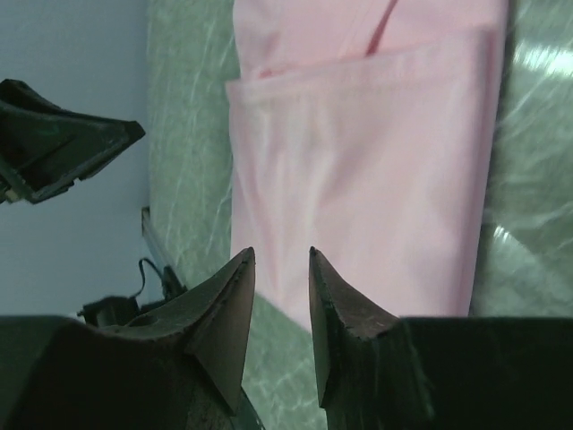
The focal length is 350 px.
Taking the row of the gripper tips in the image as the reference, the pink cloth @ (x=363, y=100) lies above it.
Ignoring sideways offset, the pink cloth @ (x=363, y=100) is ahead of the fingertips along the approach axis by 4.0 inches.
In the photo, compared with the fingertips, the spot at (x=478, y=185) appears higher.
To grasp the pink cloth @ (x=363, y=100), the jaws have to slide right.
